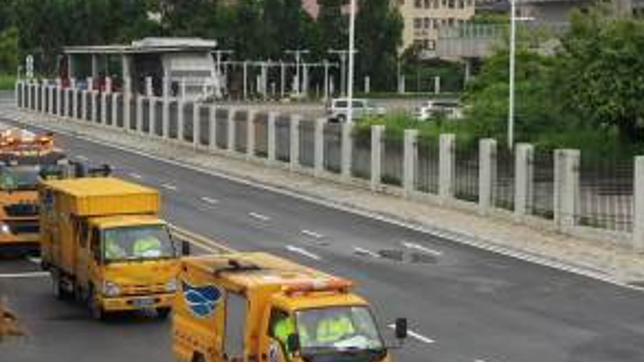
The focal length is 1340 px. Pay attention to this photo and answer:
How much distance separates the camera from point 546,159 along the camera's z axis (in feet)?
134

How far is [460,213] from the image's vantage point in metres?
44.0

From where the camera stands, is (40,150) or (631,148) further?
(631,148)

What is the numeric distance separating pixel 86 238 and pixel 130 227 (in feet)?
3.88

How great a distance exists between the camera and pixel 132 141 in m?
72.4

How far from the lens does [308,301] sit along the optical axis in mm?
18010

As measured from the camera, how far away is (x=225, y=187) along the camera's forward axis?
169 feet

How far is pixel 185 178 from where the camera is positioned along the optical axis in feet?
179

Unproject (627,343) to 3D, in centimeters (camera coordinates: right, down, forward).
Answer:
(544, 291, 2480)

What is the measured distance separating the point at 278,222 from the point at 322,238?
3.47m

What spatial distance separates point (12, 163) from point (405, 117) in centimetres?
3833

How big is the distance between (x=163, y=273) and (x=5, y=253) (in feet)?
34.6

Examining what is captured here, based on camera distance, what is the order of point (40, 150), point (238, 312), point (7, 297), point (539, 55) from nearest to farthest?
point (238, 312), point (7, 297), point (40, 150), point (539, 55)

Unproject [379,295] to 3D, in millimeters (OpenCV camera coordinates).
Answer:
(1207, 2454, 29078)

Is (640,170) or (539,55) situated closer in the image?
(640,170)

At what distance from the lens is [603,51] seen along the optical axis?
5397cm

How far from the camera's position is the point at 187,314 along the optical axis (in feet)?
66.6

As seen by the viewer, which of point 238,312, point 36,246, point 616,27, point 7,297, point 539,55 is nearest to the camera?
point 238,312

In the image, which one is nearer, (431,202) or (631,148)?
(431,202)

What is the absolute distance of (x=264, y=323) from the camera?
18230 millimetres

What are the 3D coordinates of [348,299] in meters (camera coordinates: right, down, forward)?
(0.35, 1.60, 18.26)

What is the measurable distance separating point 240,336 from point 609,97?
37.7 metres

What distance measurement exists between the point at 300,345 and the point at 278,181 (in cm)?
3605
